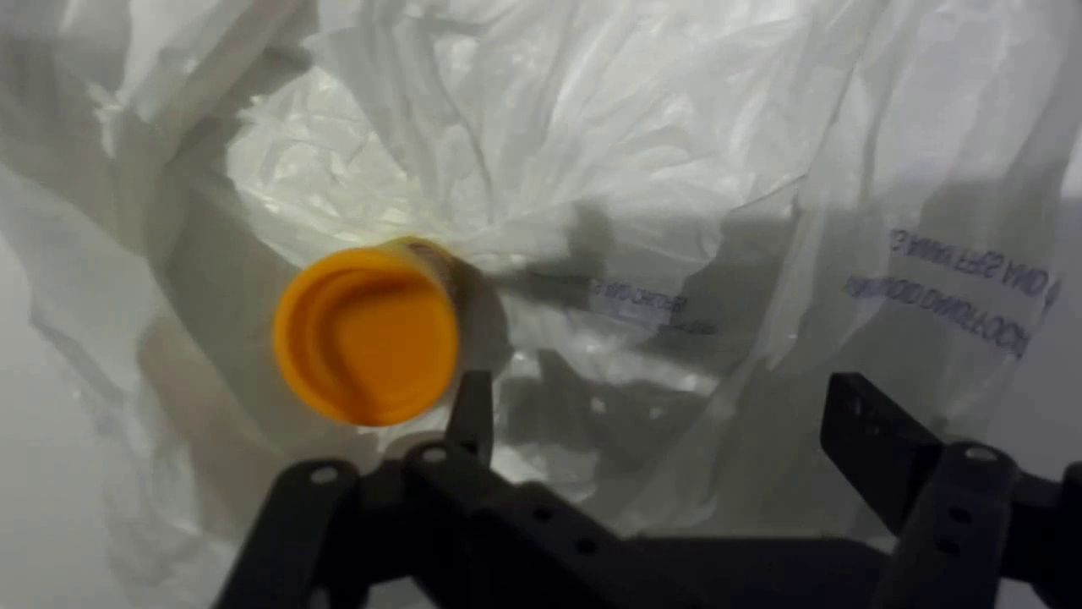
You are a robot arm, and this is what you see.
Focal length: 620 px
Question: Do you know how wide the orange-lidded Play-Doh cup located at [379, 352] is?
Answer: 0.05 metres

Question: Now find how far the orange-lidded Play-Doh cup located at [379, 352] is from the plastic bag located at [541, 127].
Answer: 0.09 metres

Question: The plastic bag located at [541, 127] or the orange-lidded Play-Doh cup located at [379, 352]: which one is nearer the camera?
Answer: The orange-lidded Play-Doh cup

